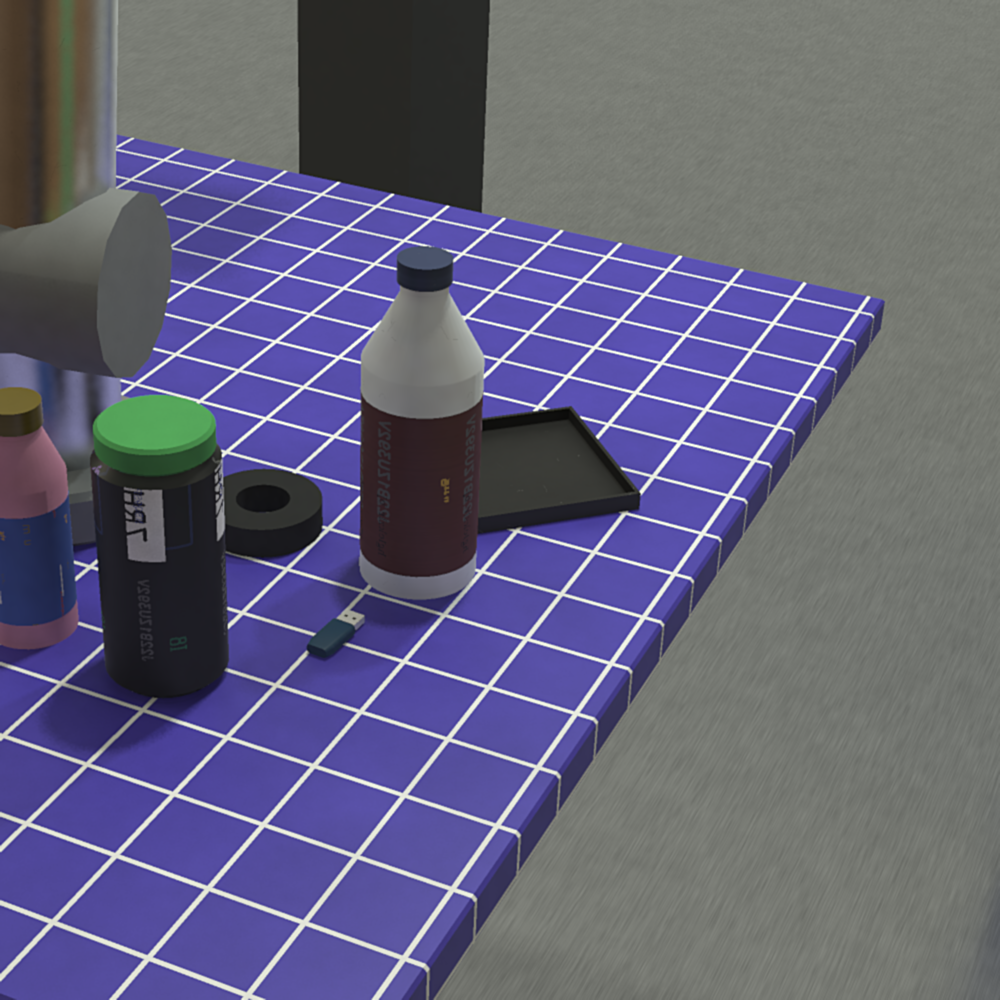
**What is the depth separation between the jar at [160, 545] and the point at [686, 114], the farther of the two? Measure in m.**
3.52 m.

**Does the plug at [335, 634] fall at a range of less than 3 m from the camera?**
Yep.

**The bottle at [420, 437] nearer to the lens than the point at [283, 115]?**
Yep.

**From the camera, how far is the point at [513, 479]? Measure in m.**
1.23 m.

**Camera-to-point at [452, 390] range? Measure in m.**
1.06 m.

